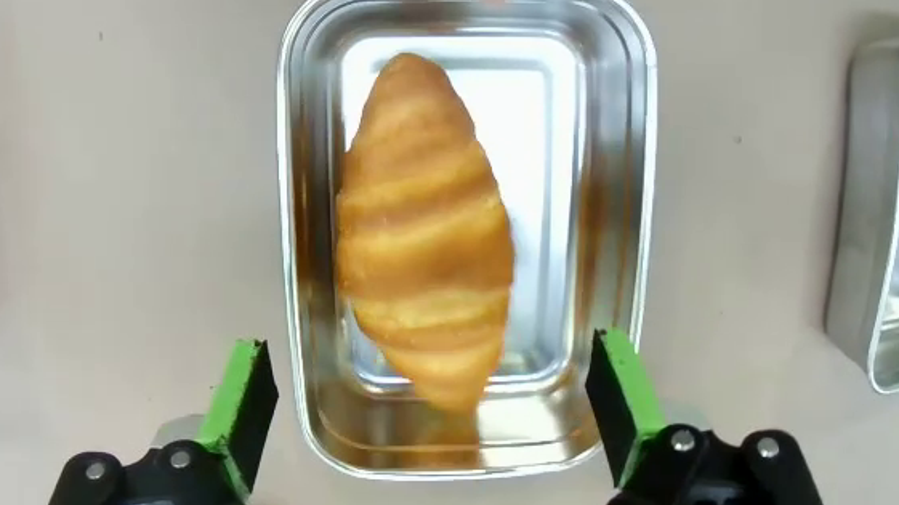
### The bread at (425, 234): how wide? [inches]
2.5 inches

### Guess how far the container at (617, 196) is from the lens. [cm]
21.1 centimetres

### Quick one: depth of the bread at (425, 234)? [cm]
19.8 centimetres

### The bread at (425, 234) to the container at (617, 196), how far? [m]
0.077 metres

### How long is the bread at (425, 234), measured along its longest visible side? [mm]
131 millimetres

